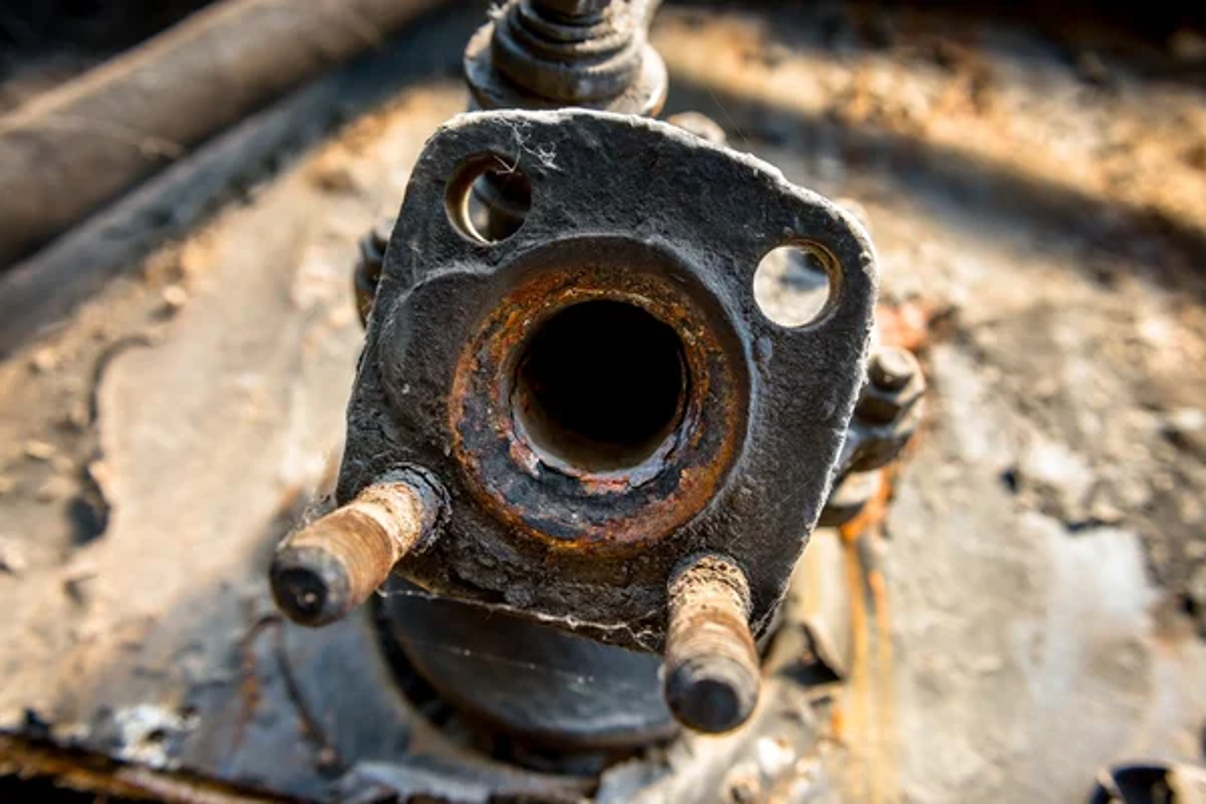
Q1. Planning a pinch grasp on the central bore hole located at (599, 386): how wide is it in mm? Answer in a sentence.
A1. It's about 34 millimetres across.

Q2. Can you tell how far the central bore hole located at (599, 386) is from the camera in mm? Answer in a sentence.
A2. Its depth is about 322 millimetres.

